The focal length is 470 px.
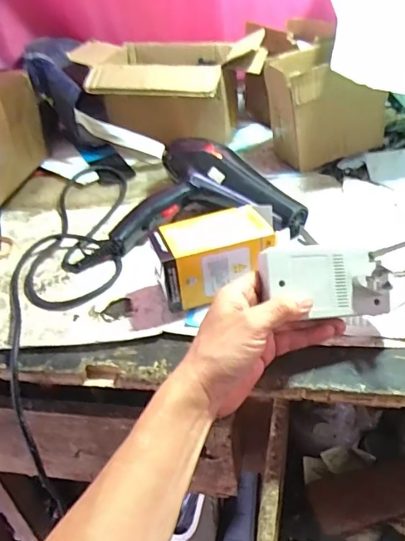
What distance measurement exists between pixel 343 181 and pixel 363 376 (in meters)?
0.331

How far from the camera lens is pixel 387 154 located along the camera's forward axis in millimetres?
669

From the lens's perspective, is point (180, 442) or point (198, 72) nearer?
point (180, 442)

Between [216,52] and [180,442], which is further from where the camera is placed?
[216,52]

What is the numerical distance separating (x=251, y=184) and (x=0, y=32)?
0.639 meters

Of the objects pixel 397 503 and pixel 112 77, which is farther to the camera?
pixel 112 77

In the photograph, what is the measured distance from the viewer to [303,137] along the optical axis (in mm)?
648

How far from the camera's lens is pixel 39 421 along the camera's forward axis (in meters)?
0.513

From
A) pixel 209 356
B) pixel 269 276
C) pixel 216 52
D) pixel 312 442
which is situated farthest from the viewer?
pixel 216 52

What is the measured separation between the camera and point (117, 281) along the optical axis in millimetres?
553

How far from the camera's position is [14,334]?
48.4 cm

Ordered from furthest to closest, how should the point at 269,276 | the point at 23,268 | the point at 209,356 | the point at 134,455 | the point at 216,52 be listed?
the point at 216,52
the point at 23,268
the point at 269,276
the point at 209,356
the point at 134,455

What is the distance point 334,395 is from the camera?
405 mm

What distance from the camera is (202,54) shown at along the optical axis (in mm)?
801

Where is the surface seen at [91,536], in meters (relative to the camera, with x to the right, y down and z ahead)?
(-0.065, 0.156, 0.284)

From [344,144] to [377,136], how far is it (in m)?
0.054

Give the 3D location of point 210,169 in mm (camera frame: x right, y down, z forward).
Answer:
(10, -131, 604)

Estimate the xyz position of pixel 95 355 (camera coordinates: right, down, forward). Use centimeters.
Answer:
(-10.4, 8.2, 46.2)

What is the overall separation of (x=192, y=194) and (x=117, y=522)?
1.336 ft

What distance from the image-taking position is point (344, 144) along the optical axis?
0.675 metres

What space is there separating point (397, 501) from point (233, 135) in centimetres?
60.3

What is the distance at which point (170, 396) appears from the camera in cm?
35.0

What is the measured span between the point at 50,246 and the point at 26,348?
0.182 metres
